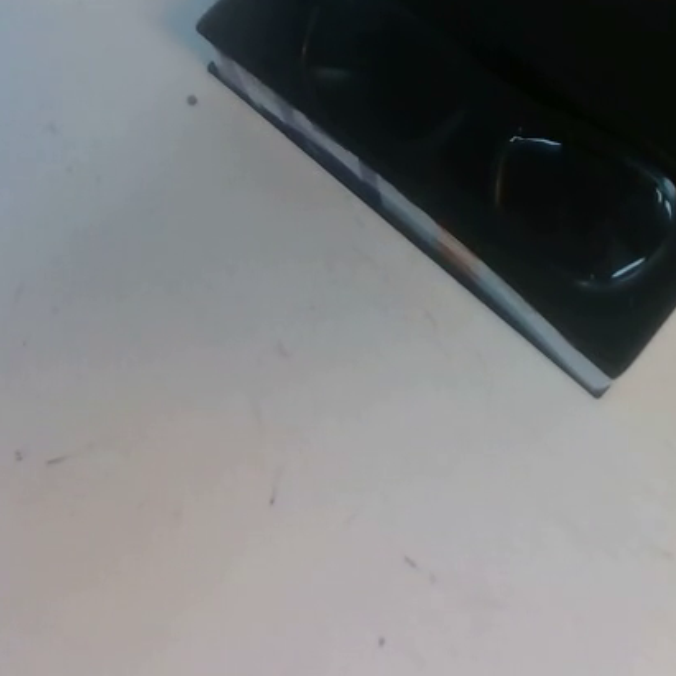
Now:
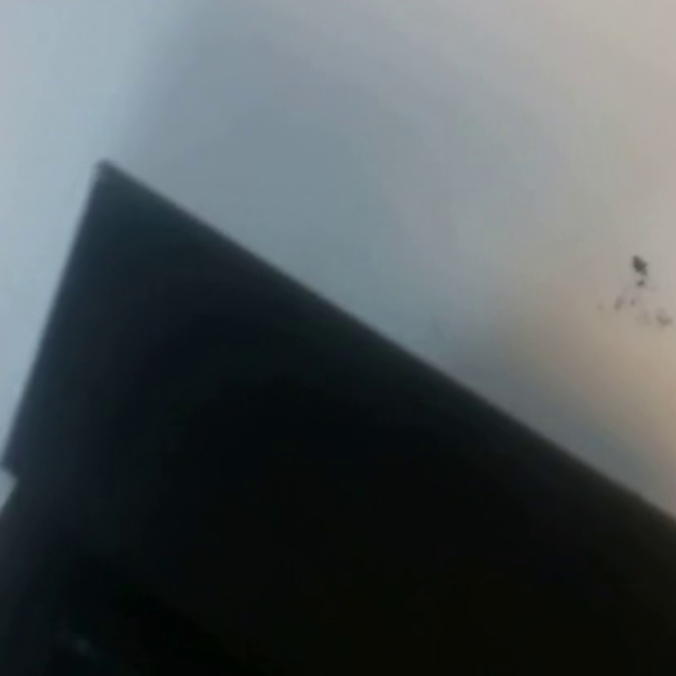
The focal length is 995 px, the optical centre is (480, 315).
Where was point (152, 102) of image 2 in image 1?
out of view
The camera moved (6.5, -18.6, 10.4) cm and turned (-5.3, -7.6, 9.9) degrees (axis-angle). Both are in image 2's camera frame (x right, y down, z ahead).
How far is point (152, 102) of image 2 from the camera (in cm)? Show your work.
In image 1: out of view, so can't triangulate
Depth ≈ 24.8 cm
